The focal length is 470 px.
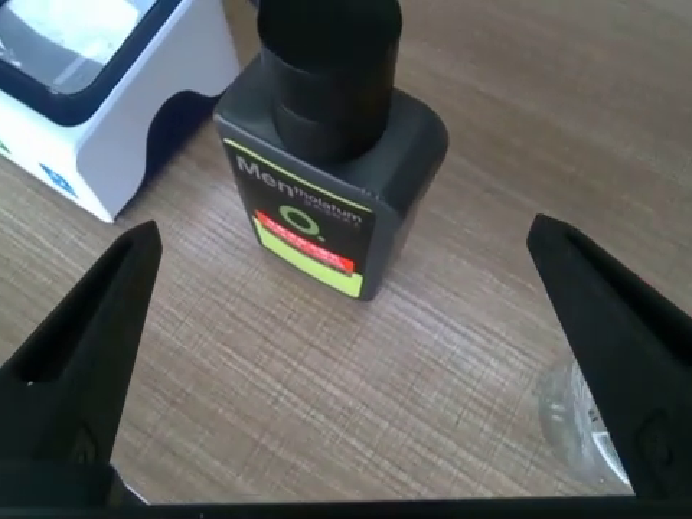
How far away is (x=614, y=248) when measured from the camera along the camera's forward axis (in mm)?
234

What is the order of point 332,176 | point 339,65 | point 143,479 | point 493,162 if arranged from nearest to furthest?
point 339,65 < point 332,176 < point 143,479 < point 493,162

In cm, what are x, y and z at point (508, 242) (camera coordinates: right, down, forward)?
(7.7, -0.8, 23.2)

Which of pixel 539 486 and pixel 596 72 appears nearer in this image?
pixel 539 486

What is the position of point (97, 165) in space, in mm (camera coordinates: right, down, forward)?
(-103, -39, 186)

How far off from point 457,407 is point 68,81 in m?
0.209

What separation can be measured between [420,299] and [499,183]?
0.075 meters

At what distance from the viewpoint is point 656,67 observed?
276mm

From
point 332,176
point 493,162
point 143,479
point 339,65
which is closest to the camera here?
point 339,65

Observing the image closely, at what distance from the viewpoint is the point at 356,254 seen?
0.160 m

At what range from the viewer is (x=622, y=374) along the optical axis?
0.089 metres

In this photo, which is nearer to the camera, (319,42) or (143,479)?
(319,42)

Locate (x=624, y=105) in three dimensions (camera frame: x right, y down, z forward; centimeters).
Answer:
(15.0, -8.3, 26.5)

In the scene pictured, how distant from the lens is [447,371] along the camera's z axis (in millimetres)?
208

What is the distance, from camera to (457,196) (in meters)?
0.239

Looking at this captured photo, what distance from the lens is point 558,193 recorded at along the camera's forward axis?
0.799 ft

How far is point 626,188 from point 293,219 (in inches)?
7.16

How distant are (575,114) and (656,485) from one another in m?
0.226

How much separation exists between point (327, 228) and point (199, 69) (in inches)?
4.63

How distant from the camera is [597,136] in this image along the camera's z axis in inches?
10.12

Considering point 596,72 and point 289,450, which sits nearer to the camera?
point 289,450

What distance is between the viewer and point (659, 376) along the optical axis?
0.260 ft

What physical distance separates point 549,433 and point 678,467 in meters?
0.132
